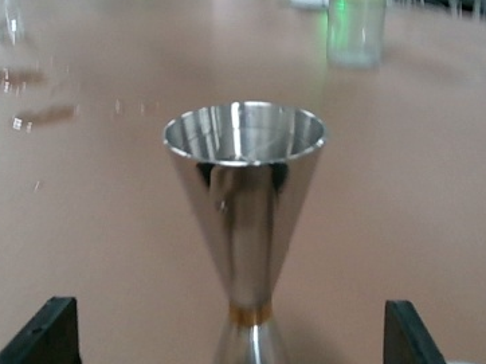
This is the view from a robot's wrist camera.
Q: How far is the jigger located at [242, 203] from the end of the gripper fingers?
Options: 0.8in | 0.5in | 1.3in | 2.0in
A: 1.3in
